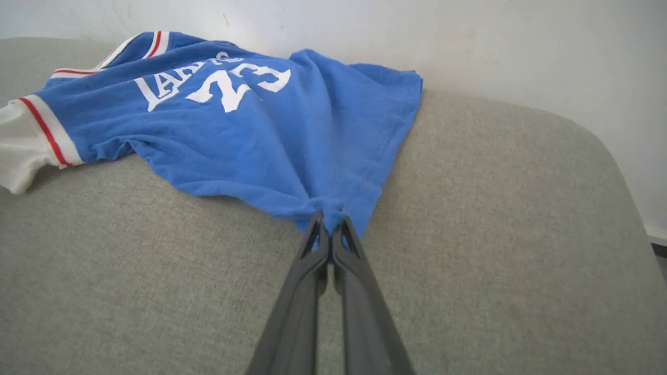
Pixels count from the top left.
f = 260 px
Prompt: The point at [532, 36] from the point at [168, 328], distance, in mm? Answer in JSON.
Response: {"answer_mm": 483}

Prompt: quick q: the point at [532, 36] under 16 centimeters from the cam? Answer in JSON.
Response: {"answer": false}

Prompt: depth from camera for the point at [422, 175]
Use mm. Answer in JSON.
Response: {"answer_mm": 233}

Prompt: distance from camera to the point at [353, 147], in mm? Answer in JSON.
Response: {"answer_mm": 241}

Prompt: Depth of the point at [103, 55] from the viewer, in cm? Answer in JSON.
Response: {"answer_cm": 37.5}

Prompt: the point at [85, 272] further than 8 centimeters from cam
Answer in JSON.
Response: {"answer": true}

